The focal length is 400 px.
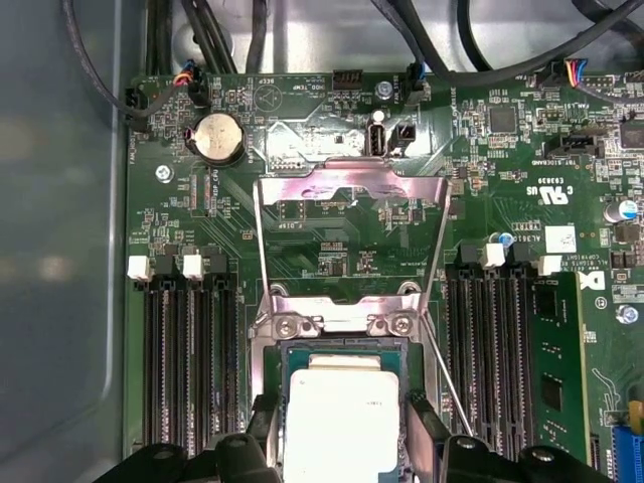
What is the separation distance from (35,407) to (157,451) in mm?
45

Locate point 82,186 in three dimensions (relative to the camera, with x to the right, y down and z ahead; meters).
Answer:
(-0.085, -0.021, 0.141)

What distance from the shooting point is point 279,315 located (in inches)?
6.29

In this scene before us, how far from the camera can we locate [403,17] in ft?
0.419

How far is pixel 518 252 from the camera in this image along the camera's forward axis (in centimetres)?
15.0

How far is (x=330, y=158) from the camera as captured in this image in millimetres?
168

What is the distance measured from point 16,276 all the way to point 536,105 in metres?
0.204

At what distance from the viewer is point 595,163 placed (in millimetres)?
173

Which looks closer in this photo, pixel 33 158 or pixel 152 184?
pixel 33 158

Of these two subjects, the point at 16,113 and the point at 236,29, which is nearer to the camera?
the point at 16,113

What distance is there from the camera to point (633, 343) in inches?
6.58

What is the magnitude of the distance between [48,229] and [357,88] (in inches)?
5.08

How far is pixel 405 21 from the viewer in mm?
129

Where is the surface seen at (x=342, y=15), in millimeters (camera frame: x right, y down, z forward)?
(11, -111, 191)

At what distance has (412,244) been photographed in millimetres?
169

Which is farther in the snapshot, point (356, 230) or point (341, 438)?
point (356, 230)

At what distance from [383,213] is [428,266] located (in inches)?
1.13
